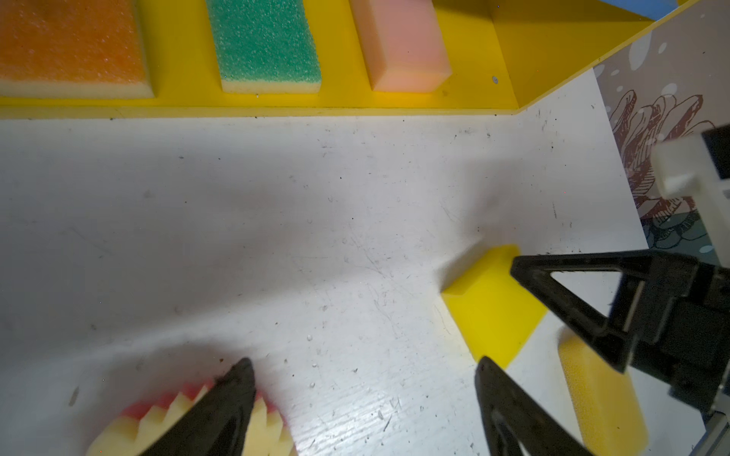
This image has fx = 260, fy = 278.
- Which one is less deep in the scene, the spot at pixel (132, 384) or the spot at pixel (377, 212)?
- the spot at pixel (132, 384)
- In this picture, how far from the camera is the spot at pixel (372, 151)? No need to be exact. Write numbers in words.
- twenty-four centimetres
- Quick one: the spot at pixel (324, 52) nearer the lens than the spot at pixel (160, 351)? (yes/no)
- no
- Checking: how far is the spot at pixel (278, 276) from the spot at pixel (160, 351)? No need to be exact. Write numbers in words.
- eight centimetres
